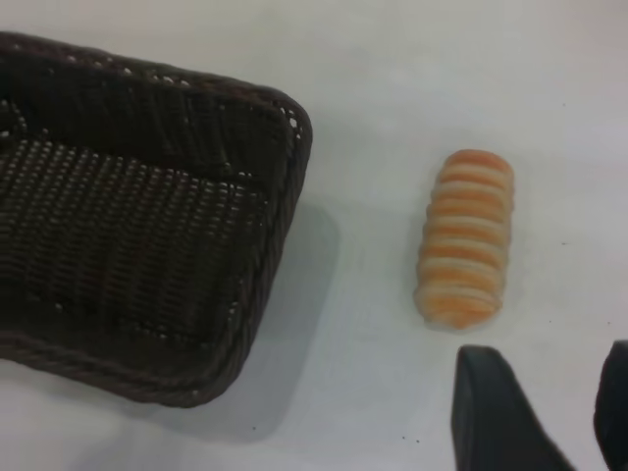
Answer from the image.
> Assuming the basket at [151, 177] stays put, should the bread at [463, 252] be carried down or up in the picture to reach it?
up
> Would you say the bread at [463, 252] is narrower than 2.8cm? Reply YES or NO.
NO
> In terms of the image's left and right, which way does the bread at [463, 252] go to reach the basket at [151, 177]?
left
